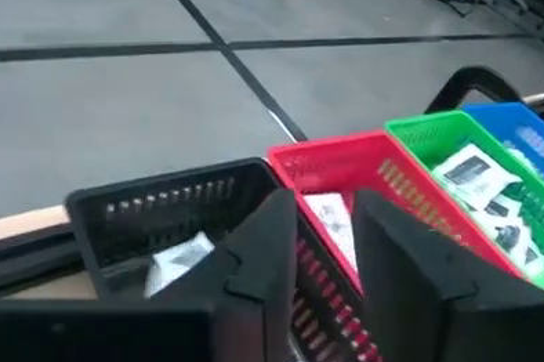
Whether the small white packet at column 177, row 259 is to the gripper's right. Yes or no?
no
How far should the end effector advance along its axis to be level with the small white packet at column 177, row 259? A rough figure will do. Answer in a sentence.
The axial distance from the jaws to the small white packet at column 177, row 259 is 0.11 m.
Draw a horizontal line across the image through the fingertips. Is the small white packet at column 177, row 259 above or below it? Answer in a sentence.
In the image, the small white packet at column 177, row 259 is below the fingertips.
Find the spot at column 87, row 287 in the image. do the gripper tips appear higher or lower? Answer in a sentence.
In the image, the gripper tips appear higher than the spot at column 87, row 287.
